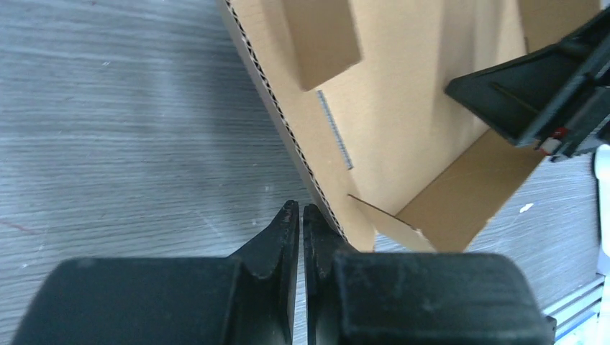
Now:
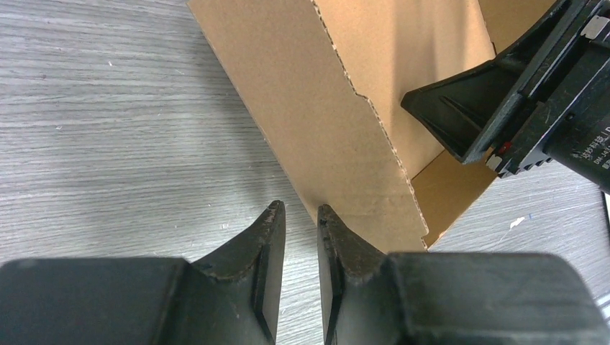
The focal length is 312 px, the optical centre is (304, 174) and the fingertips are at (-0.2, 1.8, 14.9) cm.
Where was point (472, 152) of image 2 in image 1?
[527, 135]
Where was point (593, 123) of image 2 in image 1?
out of view
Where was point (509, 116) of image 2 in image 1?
[567, 99]
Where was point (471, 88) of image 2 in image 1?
[527, 72]
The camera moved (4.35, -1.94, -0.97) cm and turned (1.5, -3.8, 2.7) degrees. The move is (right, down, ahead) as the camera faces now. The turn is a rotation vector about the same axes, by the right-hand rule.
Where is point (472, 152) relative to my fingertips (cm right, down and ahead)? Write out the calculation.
Same point in image 1: (527, 135)
Lens distortion: small
Without the rotation = (527, 135) rotated by (-1.5, 3.8, -2.7) degrees = (557, 130)
Shift in x = 557 - 472 = 85 px
Pixels from centre = 557 - 304 = 253 px
Depth = (focal length * move right - pixels from centre * move ahead) / shift = (312 * 4.35 - 253 * (-0.97)) / 85 = (1357.2 - (-245.41)) / 85 = 1602.61 / 85 = 18.9 cm
Right of the camera = (x - centre x) * depth / focal length = (472 - 304) * 18.9 / 312 = 10.2 cm
Down from the camera = (y - centre y) * depth / focal length = (152 - 174) * 18.9 / 312 = -1.3 cm
Offset = (right, down, depth) - fingertips = (10.2, -1.3, 18.9) - (-0.2, 1.8, 14.9) = (10.4, -3.1, 4.0) cm
If I closed now, would that point be between the fingertips? no
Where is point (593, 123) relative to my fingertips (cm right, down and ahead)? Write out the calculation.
Same point in image 1: out of view, so can't triangulate
Depth by eye ≈ 15.8 cm
Right of the camera ≈ 14.8 cm
Down from the camera ≈ -2.6 cm
Offset = (right, down, depth) - fingertips = (14.8, -2.6, 15.8) - (-0.2, 1.8, 14.9) = (15.0, -4.4, 0.9) cm
If I closed now, would that point be between the fingertips? no
